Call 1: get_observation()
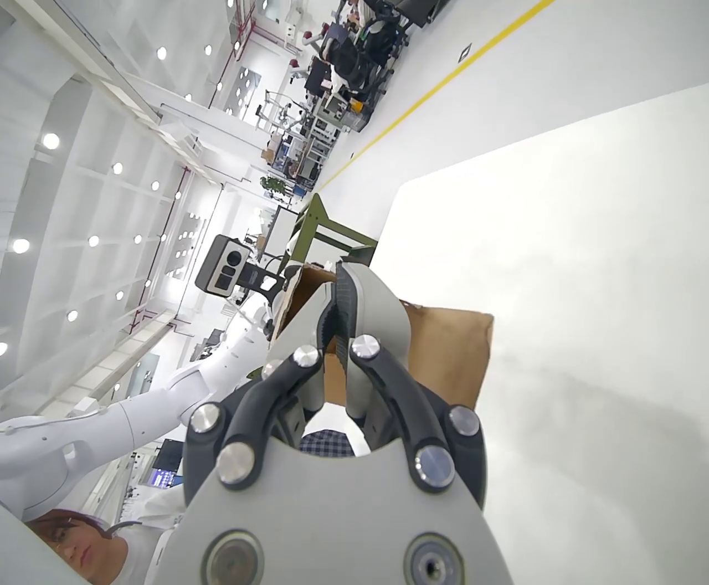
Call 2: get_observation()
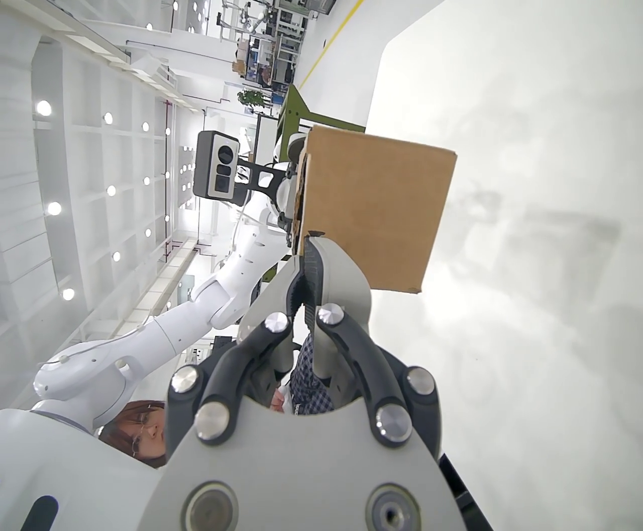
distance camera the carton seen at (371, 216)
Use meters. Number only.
0.14
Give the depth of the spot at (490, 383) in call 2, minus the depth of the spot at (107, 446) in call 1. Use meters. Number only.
-0.15
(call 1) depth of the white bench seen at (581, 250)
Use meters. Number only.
0.25
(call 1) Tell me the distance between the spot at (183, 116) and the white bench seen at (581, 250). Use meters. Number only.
6.11
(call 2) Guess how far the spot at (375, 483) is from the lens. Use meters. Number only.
0.05
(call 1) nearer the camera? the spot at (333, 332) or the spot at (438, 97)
spot at (333, 332)
